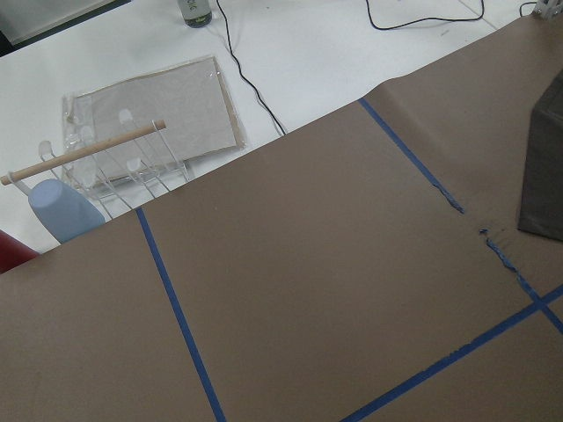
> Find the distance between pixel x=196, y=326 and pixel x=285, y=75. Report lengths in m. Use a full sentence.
Measured in 3D, the distance from pixel x=196, y=326 to pixel x=285, y=75 is 0.573 m.
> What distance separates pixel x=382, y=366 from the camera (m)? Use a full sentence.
The range from the camera to pixel x=382, y=366 is 0.486 m.
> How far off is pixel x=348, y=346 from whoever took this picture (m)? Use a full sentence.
Pixel x=348, y=346 appears at a camera distance of 0.501 m.
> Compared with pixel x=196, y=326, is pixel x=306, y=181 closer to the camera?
no
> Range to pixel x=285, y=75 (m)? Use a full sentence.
Measured from the camera, pixel x=285, y=75 is 0.877 m away.
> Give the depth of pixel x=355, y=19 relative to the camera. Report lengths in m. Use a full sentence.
The camera is separated from pixel x=355, y=19 by 0.936 m.
